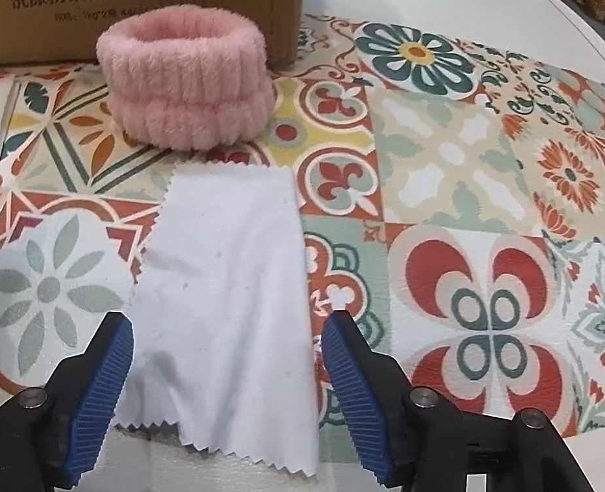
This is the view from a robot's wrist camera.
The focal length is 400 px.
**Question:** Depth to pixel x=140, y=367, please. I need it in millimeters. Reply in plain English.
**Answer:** Roughly 123 mm from the viewpoint.

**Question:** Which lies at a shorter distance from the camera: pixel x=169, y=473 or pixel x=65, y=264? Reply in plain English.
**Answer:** Pixel x=169, y=473 is closer to the camera.

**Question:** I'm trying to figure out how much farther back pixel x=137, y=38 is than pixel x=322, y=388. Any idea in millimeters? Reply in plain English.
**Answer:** Just about 26 mm.

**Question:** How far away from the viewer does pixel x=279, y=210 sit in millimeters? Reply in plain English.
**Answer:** 162 mm, roughly.

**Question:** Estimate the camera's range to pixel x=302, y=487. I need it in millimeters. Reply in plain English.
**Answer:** Close to 114 mm.

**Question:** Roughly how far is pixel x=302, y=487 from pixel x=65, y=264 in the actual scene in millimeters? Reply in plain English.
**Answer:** Estimated: 124 mm.

